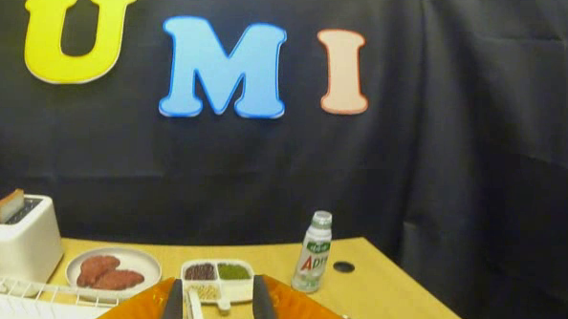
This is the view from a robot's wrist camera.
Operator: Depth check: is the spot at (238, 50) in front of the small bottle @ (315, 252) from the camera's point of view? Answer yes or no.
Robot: No.
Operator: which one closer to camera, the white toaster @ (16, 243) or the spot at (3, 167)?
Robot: The white toaster @ (16, 243).
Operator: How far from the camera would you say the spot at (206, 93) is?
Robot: 30.8 in.
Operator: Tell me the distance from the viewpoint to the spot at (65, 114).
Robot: 25.1 in.
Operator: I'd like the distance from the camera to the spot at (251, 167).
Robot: 34.2 in.
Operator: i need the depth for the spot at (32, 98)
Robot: 23.2 in.
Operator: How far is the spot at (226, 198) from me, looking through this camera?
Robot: 33.6 in.
